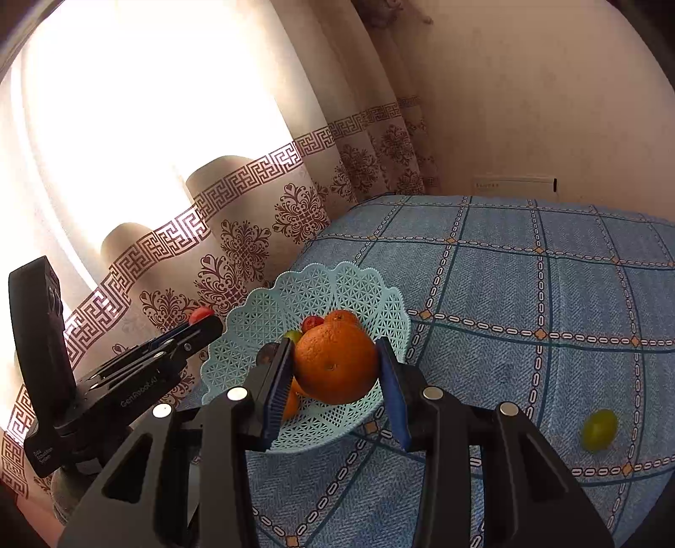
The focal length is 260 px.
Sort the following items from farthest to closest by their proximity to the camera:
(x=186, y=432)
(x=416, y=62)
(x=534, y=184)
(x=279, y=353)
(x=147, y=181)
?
(x=534, y=184) → (x=416, y=62) → (x=147, y=181) → (x=279, y=353) → (x=186, y=432)

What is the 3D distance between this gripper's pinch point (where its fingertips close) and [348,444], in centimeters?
12.4

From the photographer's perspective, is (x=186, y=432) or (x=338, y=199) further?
(x=338, y=199)

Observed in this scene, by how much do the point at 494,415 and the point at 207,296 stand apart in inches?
15.64

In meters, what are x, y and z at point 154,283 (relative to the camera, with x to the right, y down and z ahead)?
(-0.300, 0.009, 0.357)

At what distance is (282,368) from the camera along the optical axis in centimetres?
9.7

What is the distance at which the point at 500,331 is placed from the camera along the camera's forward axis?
0.713ft

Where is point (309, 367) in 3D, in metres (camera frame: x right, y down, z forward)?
(-0.011, 0.038, 0.106)

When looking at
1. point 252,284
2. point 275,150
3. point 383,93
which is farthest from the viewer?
point 383,93

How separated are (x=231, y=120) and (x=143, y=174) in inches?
8.07

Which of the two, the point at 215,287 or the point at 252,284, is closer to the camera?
the point at 215,287

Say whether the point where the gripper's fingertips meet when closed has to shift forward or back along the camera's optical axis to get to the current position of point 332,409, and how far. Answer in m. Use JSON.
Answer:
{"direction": "forward", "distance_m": 0.094}

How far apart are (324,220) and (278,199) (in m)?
0.106

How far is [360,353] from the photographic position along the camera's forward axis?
108 mm

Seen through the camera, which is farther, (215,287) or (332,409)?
(215,287)

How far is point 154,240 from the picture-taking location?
31.7 centimetres

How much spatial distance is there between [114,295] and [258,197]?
1.078ft

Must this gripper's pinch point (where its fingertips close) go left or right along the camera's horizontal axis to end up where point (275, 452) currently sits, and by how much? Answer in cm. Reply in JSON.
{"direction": "left", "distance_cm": 4.4}

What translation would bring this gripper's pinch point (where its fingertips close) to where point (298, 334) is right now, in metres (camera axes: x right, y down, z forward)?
(-0.042, 0.025, 0.152)

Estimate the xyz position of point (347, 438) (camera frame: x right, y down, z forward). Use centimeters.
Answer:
(1.1, 14.0, 19.7)

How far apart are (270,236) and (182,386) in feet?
1.132

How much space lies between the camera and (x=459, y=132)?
925mm

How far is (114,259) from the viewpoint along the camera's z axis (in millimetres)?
290

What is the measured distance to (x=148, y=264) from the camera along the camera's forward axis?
34.2 centimetres

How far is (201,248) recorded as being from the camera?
12.86 inches

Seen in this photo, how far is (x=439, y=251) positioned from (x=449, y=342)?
0.144 metres

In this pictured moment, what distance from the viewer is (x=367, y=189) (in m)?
0.687
